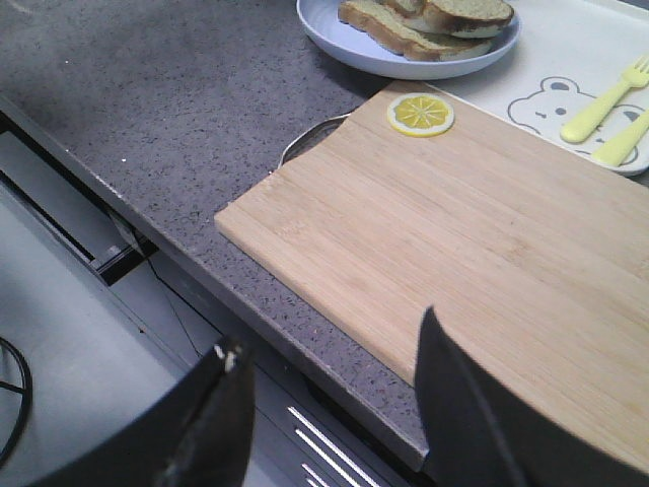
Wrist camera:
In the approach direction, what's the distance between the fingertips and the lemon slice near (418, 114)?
35.0 cm ahead.
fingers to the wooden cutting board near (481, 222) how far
My estimate: 27.6 cm.
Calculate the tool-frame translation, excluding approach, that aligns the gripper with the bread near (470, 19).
Move the gripper 12.7 cm to the right and 9.1 cm up.
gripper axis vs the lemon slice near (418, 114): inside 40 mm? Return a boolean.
false
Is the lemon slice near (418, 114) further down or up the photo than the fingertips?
In the photo, the lemon slice near (418, 114) appears further up.
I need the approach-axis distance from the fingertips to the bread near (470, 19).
Estimated 39.3 cm.
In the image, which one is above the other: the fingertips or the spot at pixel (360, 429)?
In the image, the fingertips are above the spot at pixel (360, 429).
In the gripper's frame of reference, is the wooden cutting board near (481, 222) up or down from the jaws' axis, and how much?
Move 5.1 cm down.
